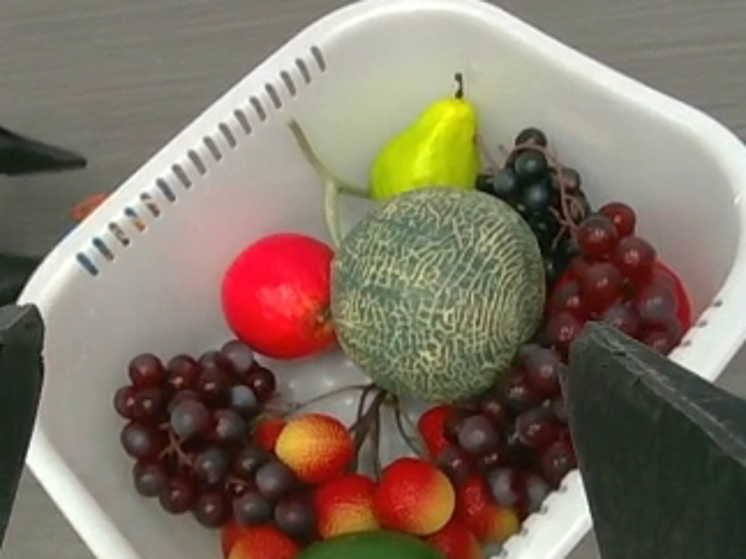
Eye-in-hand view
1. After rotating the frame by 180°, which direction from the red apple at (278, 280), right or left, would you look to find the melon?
left
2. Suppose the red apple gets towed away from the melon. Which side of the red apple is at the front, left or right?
left
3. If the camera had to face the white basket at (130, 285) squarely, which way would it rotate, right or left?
left
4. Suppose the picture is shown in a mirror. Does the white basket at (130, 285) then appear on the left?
no
